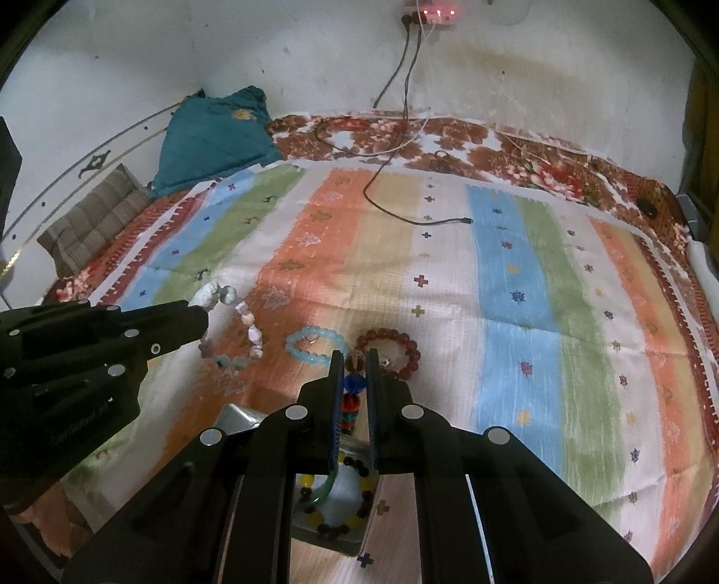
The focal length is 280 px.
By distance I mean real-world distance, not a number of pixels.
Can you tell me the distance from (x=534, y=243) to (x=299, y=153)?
0.660 m

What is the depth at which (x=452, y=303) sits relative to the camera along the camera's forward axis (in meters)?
0.337

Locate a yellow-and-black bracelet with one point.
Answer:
[363, 511]

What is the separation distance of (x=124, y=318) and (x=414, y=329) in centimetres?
29.1

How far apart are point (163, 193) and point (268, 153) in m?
0.338

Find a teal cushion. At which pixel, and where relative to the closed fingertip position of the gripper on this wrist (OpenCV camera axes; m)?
(210, 135), offset (-0.462, -0.531, 0.539)

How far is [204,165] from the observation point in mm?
643

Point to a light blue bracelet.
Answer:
[314,346]

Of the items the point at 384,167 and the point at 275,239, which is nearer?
the point at 275,239

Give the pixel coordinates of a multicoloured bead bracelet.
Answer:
[351, 400]

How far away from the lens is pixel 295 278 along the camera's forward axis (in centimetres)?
38.6

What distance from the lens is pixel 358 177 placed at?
0.585 metres

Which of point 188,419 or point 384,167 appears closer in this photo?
point 188,419

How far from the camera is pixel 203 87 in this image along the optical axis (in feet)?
2.655

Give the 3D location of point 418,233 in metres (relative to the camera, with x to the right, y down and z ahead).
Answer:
(0.099, -0.100, 0.445)

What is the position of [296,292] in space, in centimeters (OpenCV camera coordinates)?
(-8.4, -0.2, 37.0)

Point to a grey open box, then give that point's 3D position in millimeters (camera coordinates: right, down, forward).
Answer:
[330, 503], at (-26, 190, 197)

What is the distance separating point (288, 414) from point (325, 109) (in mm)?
1066

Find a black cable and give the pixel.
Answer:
(379,208)

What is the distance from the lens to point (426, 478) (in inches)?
2.04

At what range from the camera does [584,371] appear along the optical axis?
259mm

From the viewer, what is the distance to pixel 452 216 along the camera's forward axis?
477mm

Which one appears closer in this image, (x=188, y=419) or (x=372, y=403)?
(x=372, y=403)
